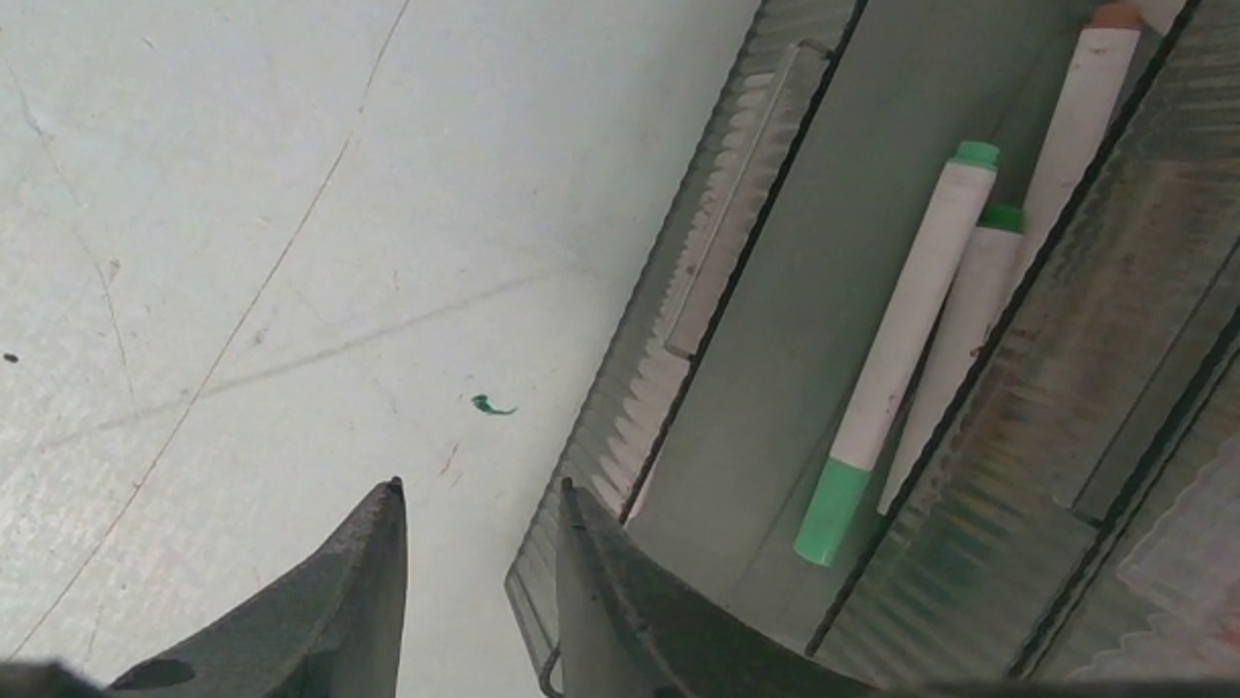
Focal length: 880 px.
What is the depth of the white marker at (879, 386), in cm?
23.9
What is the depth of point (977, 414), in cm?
19.5
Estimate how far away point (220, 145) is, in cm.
21.4
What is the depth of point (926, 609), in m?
0.184
